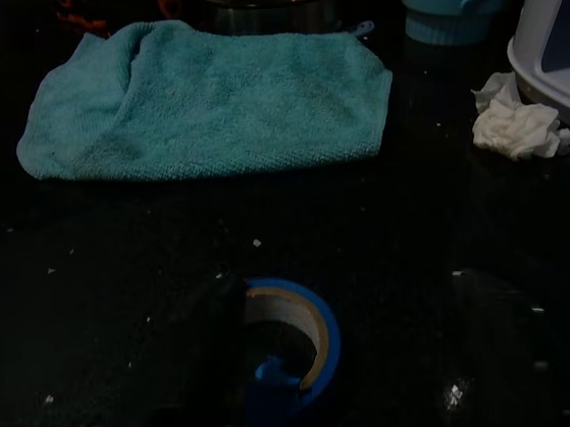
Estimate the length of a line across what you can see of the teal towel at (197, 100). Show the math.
True span ≈ 23.2 cm
Endpoints: (33, 100), (387, 100)
Span in pixels = 387 - 33 = 354 px
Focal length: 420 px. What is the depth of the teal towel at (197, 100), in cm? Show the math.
Depth = focal length × true span / span in pixels = 420 × 23.2 / 354 = 27.5 cm
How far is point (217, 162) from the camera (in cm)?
22.5
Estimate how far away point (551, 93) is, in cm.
25.9
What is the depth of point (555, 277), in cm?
17.4
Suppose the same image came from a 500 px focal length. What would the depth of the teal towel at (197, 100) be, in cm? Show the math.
Depth = focal length × true span / span in pixels = 500 × 23.2 / 354 = 32.8 cm
